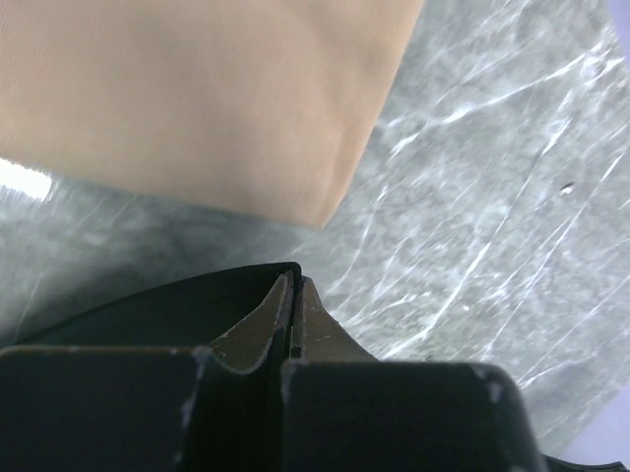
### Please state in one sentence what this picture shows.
The picture shows a black gripper above a grey, marble-patterned surface, with a flat beige piece and a dark, cloth-like piece lying on it.

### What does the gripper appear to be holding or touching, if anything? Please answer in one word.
Cloth

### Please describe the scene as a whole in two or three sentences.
A grey surface with white, marble-like veins fills much of the view, with pale lavender areas at the right-hand corners. A flat beige piece with a rounded corner lies at the upper left, and a dark, cloth-like piece is at the lower left. A black gripper extends into view from the bottom edge, with its tips at the corner of the dark piece.

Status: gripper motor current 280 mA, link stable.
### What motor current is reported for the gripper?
280 mA

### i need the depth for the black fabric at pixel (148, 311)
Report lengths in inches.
8.3 inches.

